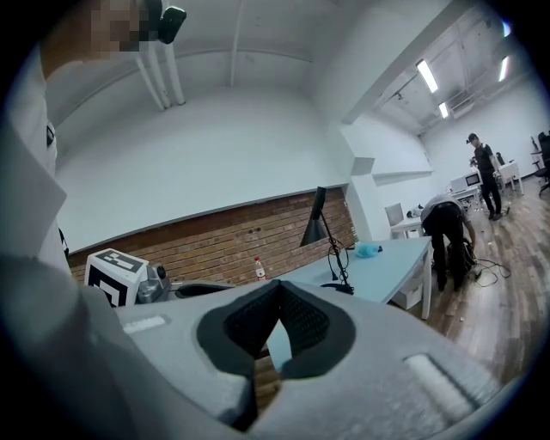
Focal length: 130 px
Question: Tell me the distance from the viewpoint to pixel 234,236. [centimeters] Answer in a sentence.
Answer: The estimated depth of pixel 234,236 from the camera is 104.1 centimeters.

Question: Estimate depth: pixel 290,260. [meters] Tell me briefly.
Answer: The camera sees pixel 290,260 at a depth of 1.128 meters.

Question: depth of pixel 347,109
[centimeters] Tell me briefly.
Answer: Pixel 347,109 lies at roughly 107.6 centimeters from the camera.

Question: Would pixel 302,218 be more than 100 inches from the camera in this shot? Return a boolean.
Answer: False

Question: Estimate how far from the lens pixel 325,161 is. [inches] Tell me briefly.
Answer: Looking through the camera, pixel 325,161 is about 51.1 inches away.

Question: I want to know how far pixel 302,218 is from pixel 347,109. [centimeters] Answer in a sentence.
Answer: The real-world distance between pixel 302,218 and pixel 347,109 is approximately 132.6 centimeters.

